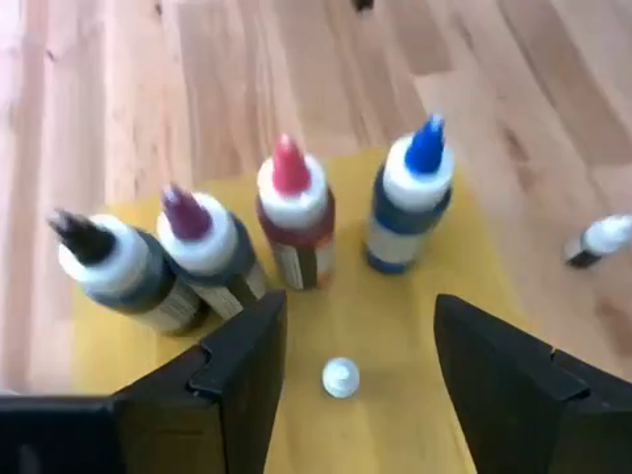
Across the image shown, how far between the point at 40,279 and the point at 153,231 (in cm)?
7.1

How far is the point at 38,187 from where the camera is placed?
28.5 cm

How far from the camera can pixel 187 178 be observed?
0.284 m

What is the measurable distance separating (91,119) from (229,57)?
10.9 centimetres

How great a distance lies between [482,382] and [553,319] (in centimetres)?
18.9

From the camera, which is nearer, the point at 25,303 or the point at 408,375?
the point at 408,375

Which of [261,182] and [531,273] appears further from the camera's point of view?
[531,273]

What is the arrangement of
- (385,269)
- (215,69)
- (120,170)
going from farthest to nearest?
(215,69) → (120,170) → (385,269)

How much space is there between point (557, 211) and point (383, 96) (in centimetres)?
14.0

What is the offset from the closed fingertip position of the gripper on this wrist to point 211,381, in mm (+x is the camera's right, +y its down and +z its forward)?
(-29, 1, -47)

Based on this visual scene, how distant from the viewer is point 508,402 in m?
0.072

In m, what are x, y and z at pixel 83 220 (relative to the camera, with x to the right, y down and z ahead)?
(-0.079, -0.006, 0.147)

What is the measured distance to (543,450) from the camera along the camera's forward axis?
0.063 m

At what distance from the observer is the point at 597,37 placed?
32.0cm

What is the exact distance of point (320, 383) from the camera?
22.9 cm

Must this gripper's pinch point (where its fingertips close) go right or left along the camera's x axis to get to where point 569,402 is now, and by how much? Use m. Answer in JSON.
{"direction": "right", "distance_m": 0.021}

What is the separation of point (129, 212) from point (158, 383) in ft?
0.777

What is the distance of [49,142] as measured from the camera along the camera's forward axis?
11.80 inches

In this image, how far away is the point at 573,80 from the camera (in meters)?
0.305

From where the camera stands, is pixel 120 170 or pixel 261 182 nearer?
pixel 261 182

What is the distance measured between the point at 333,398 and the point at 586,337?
0.146 metres

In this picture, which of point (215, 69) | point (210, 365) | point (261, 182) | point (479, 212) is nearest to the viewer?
point (210, 365)

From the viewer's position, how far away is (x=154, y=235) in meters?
0.268

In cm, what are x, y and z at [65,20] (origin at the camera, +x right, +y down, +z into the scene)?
(-20.1, -17.3, 34.7)

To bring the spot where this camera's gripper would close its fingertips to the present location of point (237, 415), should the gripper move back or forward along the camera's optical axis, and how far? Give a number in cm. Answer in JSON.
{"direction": "back", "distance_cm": 4.4}

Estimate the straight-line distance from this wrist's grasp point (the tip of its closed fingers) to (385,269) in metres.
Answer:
0.137

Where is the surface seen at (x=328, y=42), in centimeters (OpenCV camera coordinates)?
(1.0, -14.9, 32.8)
